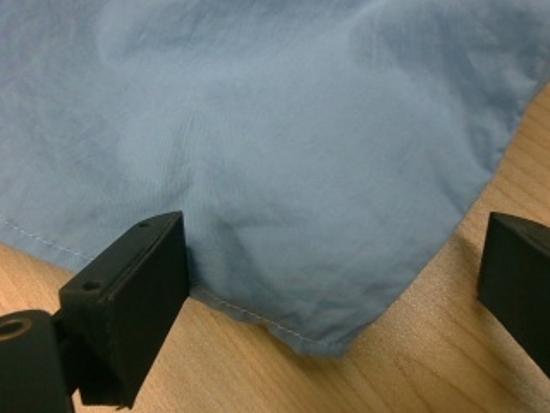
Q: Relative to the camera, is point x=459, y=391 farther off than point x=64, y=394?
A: yes
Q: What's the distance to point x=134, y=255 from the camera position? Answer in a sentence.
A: Along the camera's viewing axis, point x=134, y=255 is 7.5 cm out.
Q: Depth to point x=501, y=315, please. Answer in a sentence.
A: From where the picture was taken, point x=501, y=315 is about 8.2 cm away.
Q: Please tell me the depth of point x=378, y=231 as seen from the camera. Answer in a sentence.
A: The estimated depth of point x=378, y=231 from the camera is 8.9 cm.
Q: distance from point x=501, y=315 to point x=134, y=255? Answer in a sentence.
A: Going straight from point x=501, y=315 to point x=134, y=255 covers 8.1 cm.
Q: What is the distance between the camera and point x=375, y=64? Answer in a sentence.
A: The z-distance from the camera to point x=375, y=64 is 9.8 cm.
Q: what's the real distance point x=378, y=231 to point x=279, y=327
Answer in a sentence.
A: As the crow flies, point x=378, y=231 to point x=279, y=327 is 3.4 cm.
